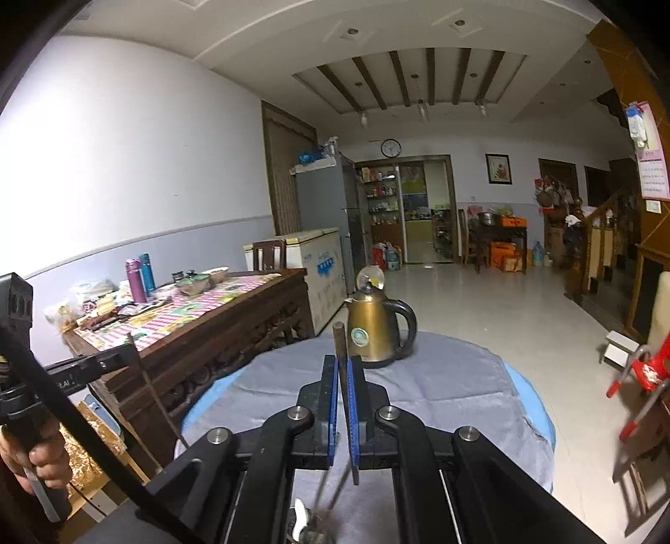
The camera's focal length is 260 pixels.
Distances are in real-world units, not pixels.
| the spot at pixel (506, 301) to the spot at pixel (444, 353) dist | 2.352 meters |
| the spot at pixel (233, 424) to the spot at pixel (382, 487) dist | 0.378 meters |
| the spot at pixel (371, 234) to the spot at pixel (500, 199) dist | 2.528 meters |
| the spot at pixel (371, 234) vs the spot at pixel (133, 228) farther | the spot at pixel (371, 234) |
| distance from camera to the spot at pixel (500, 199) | 3.773 meters |
